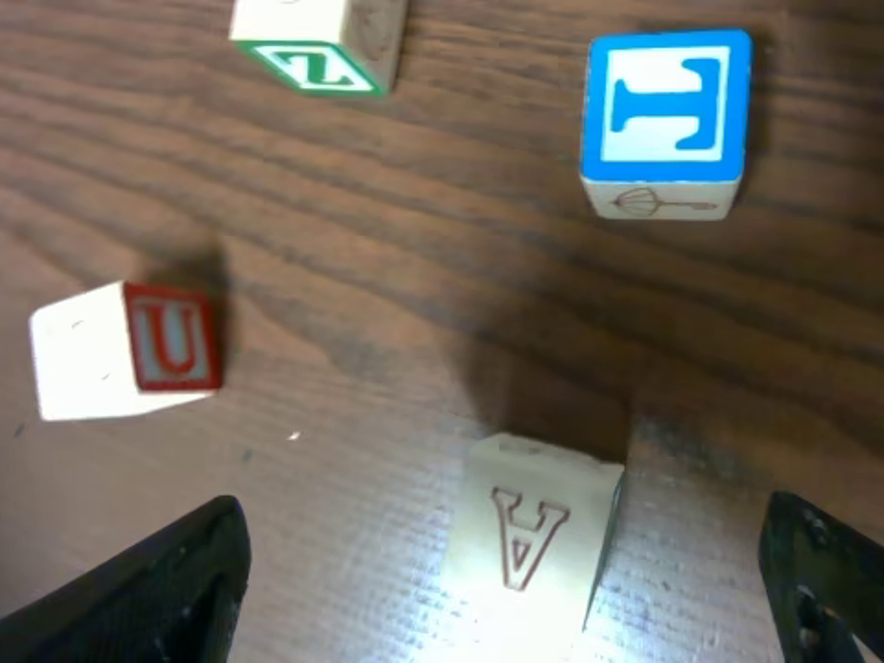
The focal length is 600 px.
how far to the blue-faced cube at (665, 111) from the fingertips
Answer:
It measures 8 centimeters.
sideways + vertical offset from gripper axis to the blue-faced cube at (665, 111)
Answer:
The gripper should go 3 centimeters to the right and 6 centimeters up.
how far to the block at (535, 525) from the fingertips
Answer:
It measures 2 centimeters.
